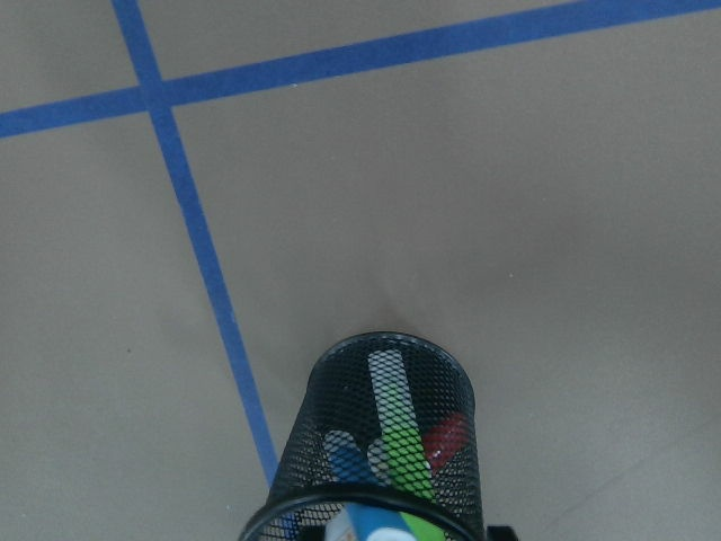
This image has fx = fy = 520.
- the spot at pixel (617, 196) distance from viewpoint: 20cm
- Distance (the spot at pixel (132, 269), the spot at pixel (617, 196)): 21cm
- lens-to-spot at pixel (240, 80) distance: 20cm
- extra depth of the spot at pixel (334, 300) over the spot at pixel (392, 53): 5cm
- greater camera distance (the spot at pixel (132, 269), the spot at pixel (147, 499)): the spot at pixel (147, 499)
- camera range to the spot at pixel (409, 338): 24cm
